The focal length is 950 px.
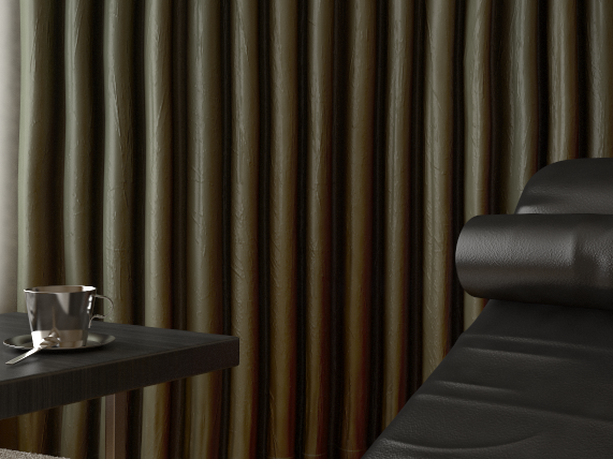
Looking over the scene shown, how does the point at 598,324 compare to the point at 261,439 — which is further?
the point at 261,439

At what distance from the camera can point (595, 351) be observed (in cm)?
130

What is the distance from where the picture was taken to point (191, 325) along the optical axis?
221 cm

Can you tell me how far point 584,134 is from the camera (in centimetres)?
228

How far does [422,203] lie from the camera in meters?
2.33

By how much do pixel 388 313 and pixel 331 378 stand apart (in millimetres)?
216

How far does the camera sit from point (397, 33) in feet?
7.42

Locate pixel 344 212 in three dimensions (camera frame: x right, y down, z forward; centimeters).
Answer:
(9, -4, 231)

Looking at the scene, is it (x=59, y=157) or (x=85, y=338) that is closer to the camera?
(x=85, y=338)

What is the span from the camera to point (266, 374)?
230cm

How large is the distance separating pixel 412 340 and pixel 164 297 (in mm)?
636

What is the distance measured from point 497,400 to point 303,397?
1.10 m

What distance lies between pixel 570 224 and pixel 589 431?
1.00 feet

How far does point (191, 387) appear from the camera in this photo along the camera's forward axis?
2216 mm

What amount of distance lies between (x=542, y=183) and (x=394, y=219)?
2.51 ft

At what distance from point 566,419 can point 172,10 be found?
1.41m

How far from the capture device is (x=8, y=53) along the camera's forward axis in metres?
2.27

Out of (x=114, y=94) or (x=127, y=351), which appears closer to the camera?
(x=127, y=351)

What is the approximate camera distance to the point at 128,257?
220cm

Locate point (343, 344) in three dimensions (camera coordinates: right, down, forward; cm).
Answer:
(9, 28, 233)

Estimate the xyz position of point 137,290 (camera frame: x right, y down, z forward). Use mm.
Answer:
(-398, 143, 2254)
